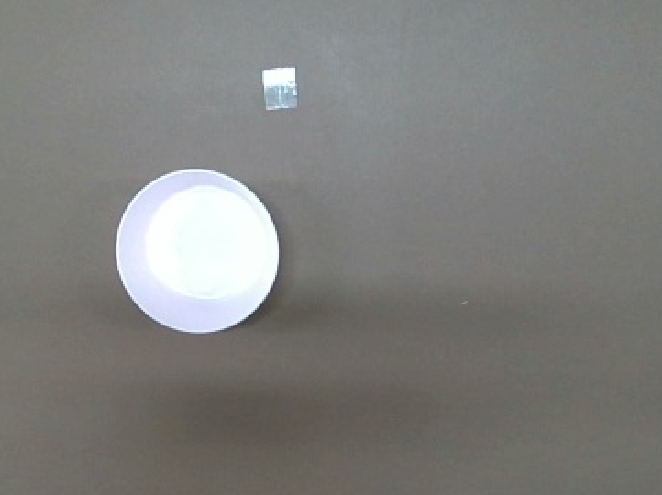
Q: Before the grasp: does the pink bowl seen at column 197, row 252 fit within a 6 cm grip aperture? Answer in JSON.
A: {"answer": false}
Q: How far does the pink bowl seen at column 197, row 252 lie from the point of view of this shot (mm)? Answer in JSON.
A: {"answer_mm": 558}
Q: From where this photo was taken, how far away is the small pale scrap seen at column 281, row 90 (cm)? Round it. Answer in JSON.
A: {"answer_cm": 54}
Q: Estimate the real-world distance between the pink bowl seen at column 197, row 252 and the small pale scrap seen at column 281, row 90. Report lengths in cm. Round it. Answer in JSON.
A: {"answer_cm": 14}
